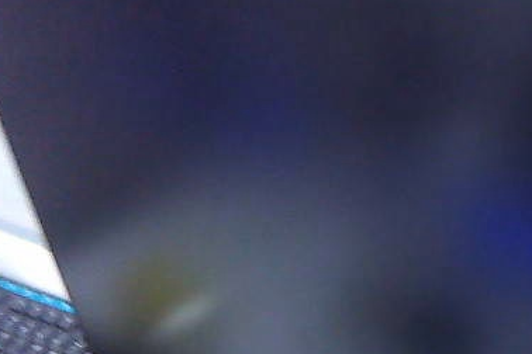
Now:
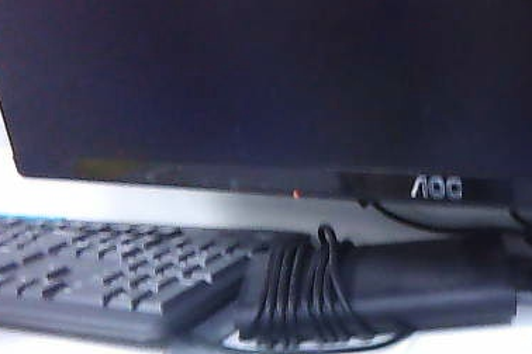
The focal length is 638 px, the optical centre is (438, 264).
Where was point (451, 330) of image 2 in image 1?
out of view
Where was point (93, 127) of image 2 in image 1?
out of view
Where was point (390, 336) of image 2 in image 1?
out of view
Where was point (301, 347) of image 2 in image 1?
out of view
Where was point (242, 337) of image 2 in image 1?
out of view
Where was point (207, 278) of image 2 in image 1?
out of view
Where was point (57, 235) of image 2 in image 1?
out of view
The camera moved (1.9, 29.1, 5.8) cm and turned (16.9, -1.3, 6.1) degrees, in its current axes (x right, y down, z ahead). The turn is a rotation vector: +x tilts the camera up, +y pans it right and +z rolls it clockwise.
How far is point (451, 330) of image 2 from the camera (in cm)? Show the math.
Same point in image 1: out of view, so can't triangulate
Depth ≈ 34.0 cm
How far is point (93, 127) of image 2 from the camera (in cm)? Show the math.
Same point in image 1: out of view, so can't triangulate
Depth ≈ 34.2 cm
